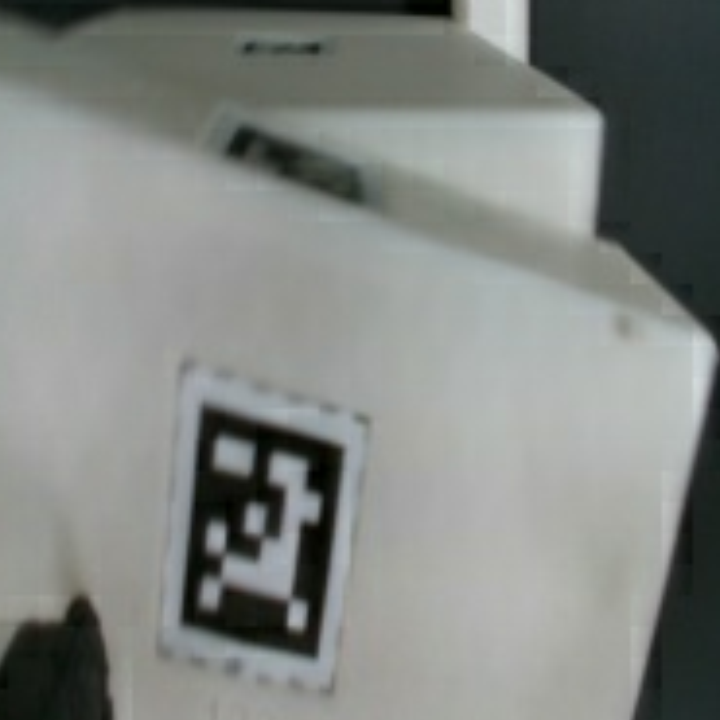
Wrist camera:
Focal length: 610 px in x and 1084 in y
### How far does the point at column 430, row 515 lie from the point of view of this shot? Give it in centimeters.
8.7 cm

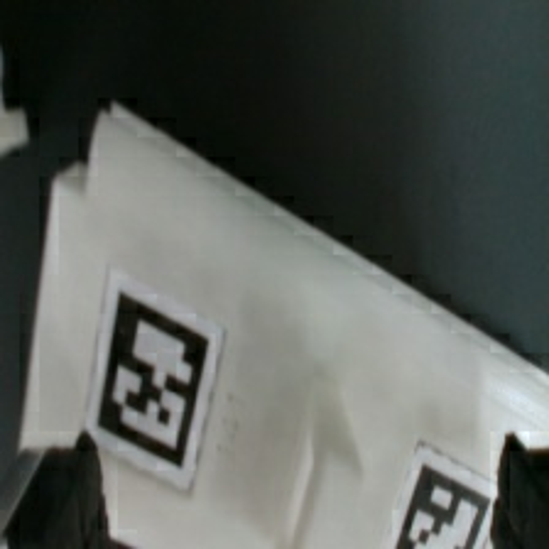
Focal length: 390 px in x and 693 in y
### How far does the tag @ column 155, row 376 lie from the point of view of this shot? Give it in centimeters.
9.1 cm

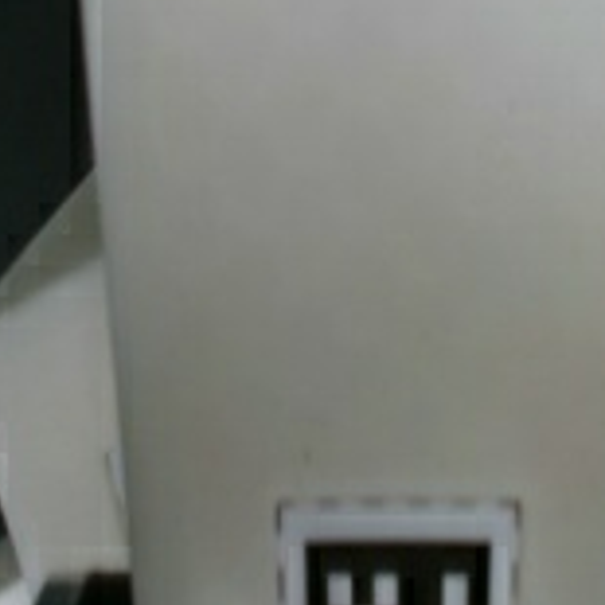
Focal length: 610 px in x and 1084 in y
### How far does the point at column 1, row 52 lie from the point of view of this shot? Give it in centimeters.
22.4 cm

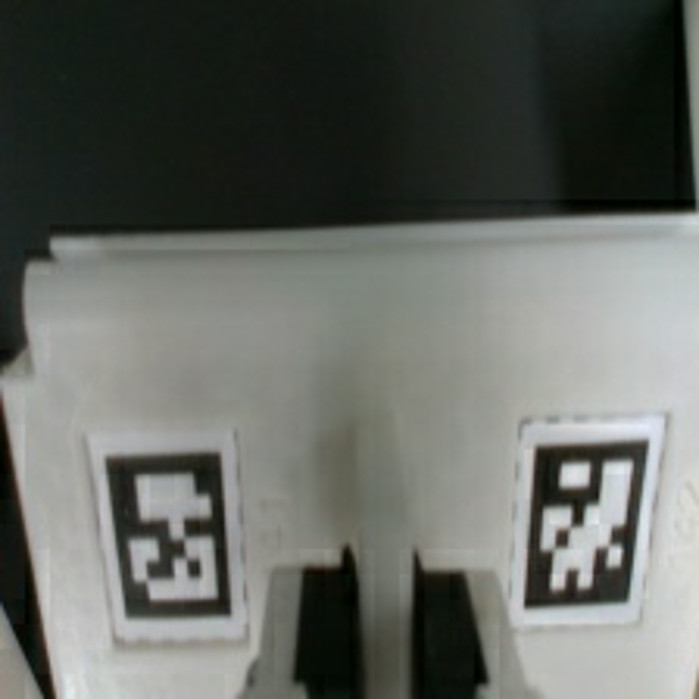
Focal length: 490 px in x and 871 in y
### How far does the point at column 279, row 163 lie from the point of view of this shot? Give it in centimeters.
13.9 cm

